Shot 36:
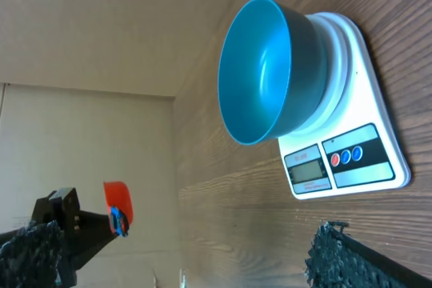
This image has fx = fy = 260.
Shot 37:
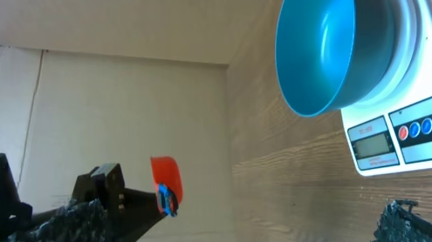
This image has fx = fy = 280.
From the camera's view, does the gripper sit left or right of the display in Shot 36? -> Left.
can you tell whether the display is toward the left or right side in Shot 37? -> Right.
